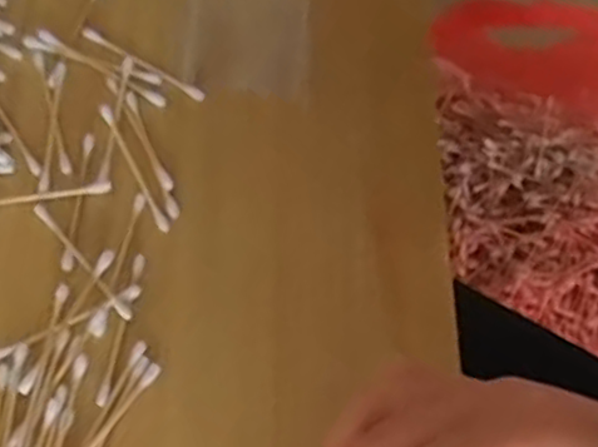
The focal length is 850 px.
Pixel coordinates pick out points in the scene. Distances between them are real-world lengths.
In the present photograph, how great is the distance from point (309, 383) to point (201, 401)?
4.9 cm

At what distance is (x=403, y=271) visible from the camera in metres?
0.41

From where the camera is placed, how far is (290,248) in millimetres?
401

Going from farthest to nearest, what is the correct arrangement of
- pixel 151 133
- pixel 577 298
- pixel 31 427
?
pixel 577 298, pixel 151 133, pixel 31 427

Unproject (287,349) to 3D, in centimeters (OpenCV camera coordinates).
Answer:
(-0.5, 5.7, 37.9)

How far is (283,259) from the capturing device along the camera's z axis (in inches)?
15.70

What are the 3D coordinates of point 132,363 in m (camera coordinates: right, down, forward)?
(-0.071, 0.060, 0.357)

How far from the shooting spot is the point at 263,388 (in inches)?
14.50

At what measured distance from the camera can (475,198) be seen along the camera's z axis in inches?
30.93

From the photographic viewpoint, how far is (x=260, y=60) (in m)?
0.44

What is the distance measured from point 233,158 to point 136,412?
0.443 ft

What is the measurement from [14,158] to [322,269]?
15.6cm

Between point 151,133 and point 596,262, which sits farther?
point 596,262

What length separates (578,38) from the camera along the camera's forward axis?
0.74m

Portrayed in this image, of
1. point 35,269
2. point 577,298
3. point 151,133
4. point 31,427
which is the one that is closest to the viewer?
point 31,427

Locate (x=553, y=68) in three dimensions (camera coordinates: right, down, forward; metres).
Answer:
(0.233, -0.142, 0.800)

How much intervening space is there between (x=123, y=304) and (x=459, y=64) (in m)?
0.57

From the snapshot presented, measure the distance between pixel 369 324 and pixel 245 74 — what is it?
0.14 meters

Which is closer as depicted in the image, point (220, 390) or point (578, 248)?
point (220, 390)

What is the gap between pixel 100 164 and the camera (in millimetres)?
400

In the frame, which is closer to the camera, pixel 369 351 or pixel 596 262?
pixel 369 351

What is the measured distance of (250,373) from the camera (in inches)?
14.59

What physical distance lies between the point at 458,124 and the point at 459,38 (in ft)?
0.26
